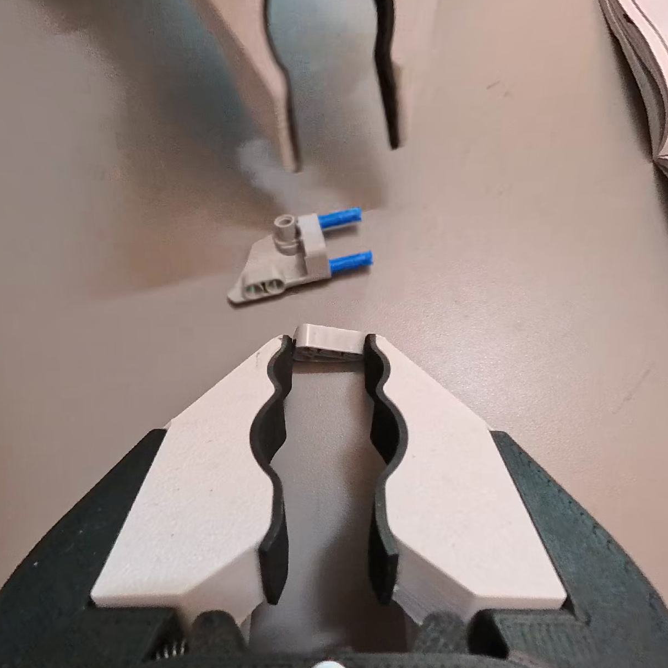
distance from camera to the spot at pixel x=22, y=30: 22.5 cm
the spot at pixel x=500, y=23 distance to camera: 21.0 cm
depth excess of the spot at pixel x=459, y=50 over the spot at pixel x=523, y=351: 5.3 cm
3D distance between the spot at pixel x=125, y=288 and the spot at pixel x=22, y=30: 15.3 cm
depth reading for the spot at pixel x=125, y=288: 17.0 cm
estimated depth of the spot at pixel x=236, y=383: 10.7 cm
